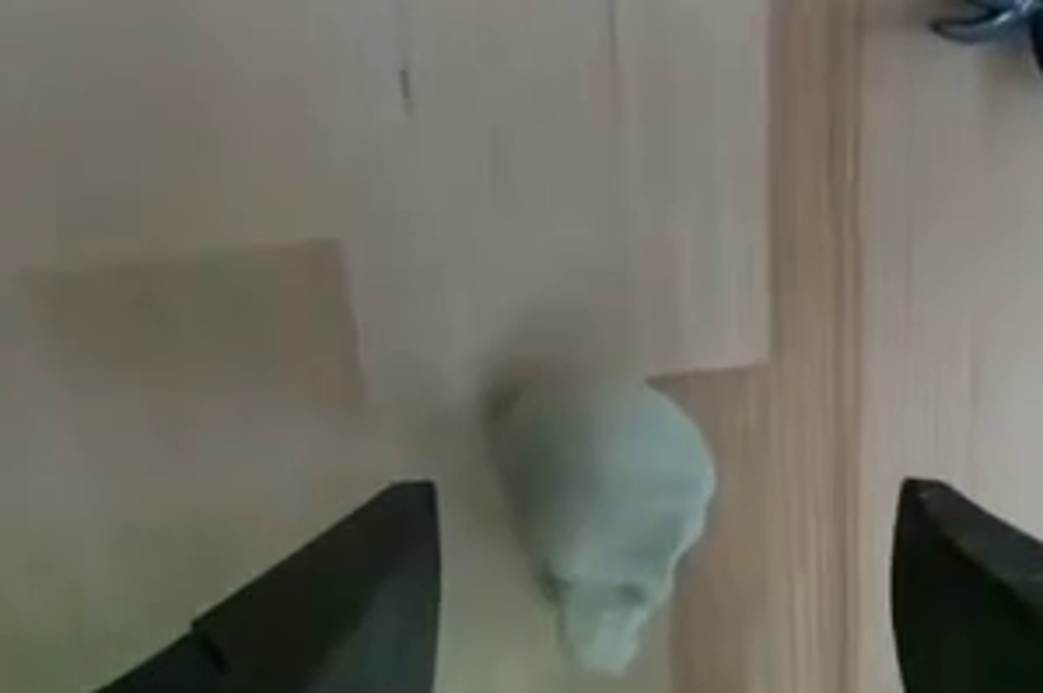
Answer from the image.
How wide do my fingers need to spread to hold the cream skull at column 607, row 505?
roughly 2.3 cm
